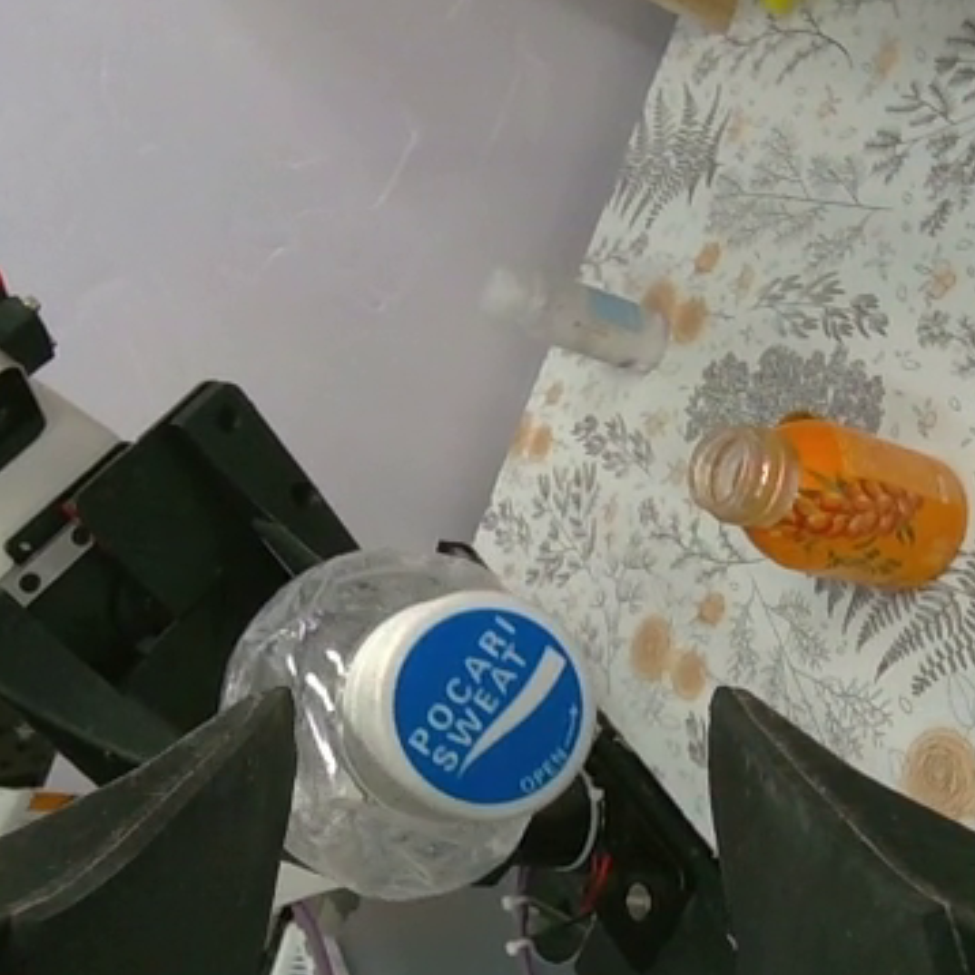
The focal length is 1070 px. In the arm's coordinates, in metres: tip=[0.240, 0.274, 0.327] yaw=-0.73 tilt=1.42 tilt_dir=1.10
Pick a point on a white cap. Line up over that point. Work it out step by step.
White cap: pixel (469, 695)
Going straight down, the gripper lands at: (500, 707)
Error right in the picture ≈ 0.012 m (measured parallel to the ground, though from here the point appears left of the landing spot)
Error up in the picture ≈ -0.003 m
Picture right, in the arm's axes = (cos(yaw), sin(yaw)) = (cos(-0.73), sin(-0.73)) = (0.745, -0.667)
Picture up, in the arm's axes = (-sin(yaw), cos(yaw)) = (0.667, 0.745)
Move = error right × picture right + error up × picture up = 0.012 × (0.745, -0.667) + (-0.003) × (0.667, 0.745) = (0.007, -0.010) m
Target = tip + move = (0.240, 0.274) + (0.007, -0.010) = (0.247, 0.264) m
Distance to move = √(0.007² + (-0.010)²) = 0.012 m
Lined up before the move (within 0.02 m)? 0.012 < 0.02, so yes
